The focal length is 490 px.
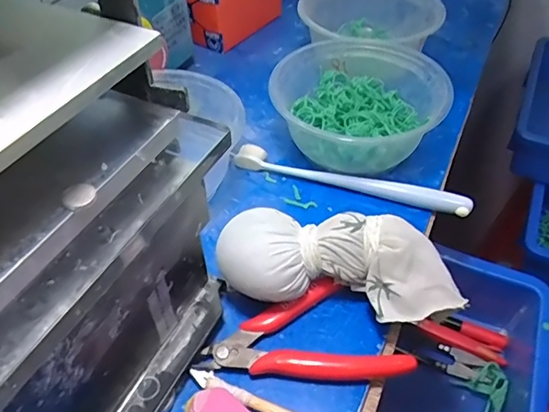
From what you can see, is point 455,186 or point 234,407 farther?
point 455,186

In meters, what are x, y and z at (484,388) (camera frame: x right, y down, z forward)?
(0.174, 0.151, 0.402)

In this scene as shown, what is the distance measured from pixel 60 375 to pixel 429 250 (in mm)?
208

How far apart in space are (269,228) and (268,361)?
0.250 feet

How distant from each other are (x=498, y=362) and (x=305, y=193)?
0.226 meters

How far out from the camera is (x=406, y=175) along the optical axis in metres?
0.392

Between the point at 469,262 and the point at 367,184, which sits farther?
the point at 469,262

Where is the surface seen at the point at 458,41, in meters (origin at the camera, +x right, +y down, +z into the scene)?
(0.199, -0.178, 0.526)

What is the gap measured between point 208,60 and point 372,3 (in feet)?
0.594

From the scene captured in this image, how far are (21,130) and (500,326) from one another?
437 millimetres

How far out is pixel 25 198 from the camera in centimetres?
17.5

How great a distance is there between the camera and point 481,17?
1.865ft

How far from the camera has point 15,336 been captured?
0.576 feet

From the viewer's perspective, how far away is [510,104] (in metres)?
0.789

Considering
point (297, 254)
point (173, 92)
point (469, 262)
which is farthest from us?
point (469, 262)

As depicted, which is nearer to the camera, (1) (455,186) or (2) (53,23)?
(2) (53,23)

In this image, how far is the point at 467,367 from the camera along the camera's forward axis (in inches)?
16.48

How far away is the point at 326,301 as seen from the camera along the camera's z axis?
12.17 inches

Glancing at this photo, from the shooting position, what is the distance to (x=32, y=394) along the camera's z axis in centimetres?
17.9

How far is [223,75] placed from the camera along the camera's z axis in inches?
19.87

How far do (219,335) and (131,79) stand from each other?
0.542 ft

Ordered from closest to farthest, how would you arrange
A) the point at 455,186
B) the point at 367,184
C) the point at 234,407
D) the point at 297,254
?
the point at 234,407 < the point at 297,254 < the point at 367,184 < the point at 455,186

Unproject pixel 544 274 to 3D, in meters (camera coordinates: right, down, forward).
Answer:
(0.339, 0.086, 0.611)
